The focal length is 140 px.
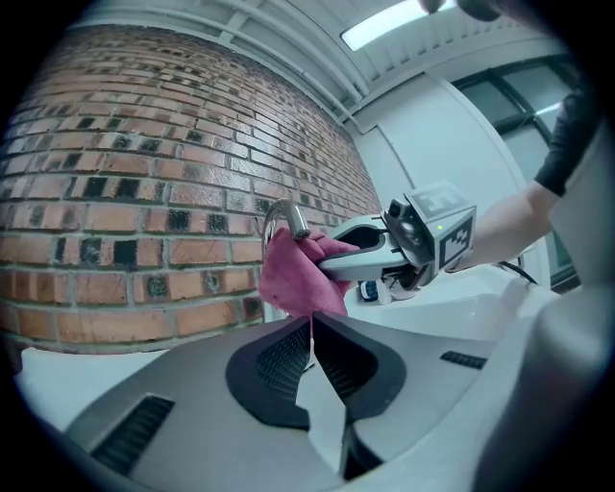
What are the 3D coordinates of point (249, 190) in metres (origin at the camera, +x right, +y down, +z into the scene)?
(-0.161, -0.141, 0.360)

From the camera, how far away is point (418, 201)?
0.474 feet

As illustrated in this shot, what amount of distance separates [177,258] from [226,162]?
0.883ft

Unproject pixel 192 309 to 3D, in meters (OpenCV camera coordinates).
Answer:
(-0.210, 0.120, 0.205)

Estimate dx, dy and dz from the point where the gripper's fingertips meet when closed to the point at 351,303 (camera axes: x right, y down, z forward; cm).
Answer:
(14.6, 16.9, 39.1)

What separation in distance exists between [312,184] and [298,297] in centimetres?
53.7

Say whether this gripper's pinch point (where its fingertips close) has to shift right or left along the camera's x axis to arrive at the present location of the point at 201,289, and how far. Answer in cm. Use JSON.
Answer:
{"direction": "left", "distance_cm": 21.0}

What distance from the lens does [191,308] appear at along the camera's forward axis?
204mm

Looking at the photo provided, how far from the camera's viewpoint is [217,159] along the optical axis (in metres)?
0.31

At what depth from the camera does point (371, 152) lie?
4.711 feet

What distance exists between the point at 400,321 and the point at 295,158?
0.69m

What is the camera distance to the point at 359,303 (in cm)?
50.8

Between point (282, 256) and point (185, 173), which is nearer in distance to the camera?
point (282, 256)

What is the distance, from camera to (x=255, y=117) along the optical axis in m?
0.44

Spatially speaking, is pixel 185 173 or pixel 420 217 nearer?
pixel 420 217

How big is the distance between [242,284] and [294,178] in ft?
1.34

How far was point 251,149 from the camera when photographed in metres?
0.40

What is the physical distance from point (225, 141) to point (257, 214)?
0.25 metres

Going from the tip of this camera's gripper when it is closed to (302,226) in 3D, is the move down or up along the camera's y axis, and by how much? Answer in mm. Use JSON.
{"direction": "up", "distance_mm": 73}

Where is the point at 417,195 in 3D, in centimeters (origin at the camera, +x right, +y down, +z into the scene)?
(13.5, -6.0, 15.2)

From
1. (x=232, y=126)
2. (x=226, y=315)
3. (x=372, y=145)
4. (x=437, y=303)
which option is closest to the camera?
(x=226, y=315)

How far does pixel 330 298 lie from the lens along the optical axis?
0.15m

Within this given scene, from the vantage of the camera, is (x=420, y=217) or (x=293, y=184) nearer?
(x=420, y=217)

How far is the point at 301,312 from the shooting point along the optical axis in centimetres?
14.5

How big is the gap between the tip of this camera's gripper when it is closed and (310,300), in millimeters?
34

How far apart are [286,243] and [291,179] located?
409 mm

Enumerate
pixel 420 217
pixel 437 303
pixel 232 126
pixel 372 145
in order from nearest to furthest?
pixel 420 217, pixel 437 303, pixel 232 126, pixel 372 145
